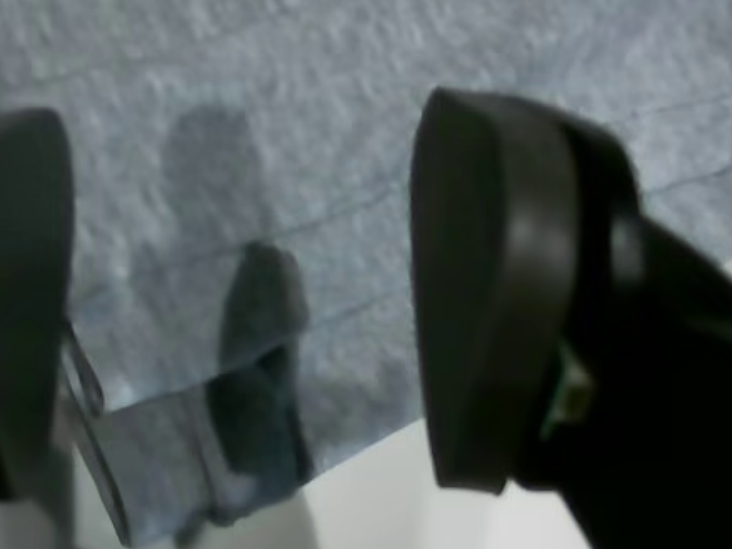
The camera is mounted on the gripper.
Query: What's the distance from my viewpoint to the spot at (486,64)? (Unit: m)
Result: About 0.242m from the camera.
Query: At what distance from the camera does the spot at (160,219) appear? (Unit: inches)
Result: Depth: 8.3in.
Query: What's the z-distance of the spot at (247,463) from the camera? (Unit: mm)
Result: The camera is 212mm from the spot at (247,463).
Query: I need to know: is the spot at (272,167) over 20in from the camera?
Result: nope
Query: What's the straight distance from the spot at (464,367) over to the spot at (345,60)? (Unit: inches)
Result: About 5.9in.
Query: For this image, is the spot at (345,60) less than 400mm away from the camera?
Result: yep
